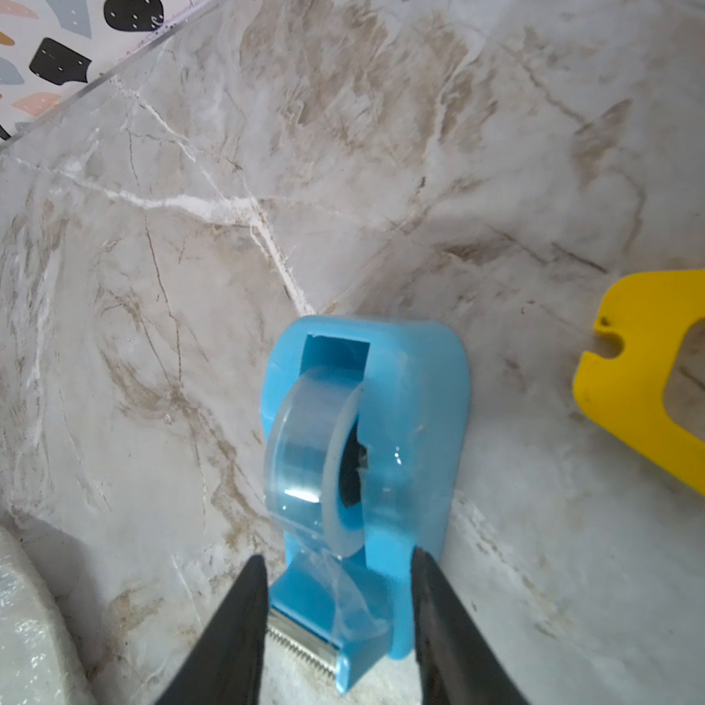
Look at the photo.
<question>Would you need to add to the bubble wrap at (24, 667)'s x-coordinate to reach the centre's x?</question>
<answer>yes</answer>
<question>If the bubble wrap at (24, 667) were pushed a little toward the left edge of the frame, would it get farther from the centre?</question>
<answer>yes</answer>
